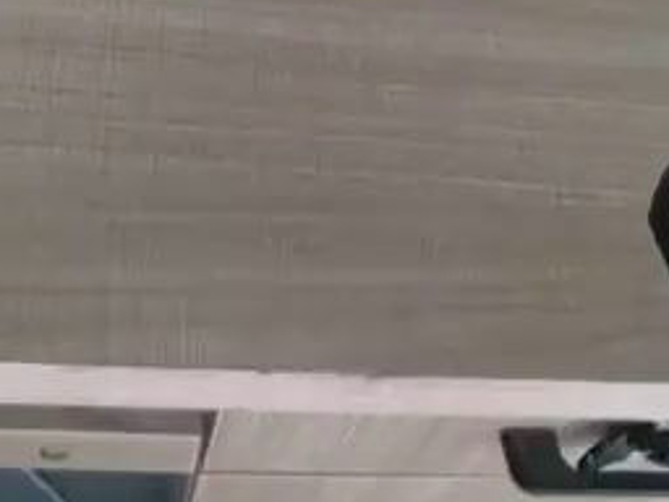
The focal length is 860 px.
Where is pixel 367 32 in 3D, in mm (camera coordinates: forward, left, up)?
(298, -11, 76)

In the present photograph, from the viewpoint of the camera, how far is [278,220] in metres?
0.251

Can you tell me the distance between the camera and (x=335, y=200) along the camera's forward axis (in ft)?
0.855

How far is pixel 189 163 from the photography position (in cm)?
25.3

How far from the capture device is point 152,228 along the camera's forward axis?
0.239 meters

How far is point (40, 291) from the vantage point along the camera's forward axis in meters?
0.221

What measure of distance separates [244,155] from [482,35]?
0.352ft

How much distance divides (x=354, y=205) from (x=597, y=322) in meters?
0.081

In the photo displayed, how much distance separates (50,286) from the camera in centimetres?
22.2

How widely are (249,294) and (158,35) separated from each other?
0.097 metres

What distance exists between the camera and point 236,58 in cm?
27.7

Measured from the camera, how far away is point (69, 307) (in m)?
0.220

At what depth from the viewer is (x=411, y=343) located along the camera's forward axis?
24.3cm

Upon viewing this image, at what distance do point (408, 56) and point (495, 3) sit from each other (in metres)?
0.048

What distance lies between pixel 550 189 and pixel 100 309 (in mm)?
151

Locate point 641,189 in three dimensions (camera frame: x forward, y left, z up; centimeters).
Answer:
(29.7, -10.2, 2.1)

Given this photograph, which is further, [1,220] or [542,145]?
[542,145]

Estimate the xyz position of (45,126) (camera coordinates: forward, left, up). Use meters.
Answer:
(0.246, 0.086, 0.037)

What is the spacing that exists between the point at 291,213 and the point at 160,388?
64mm
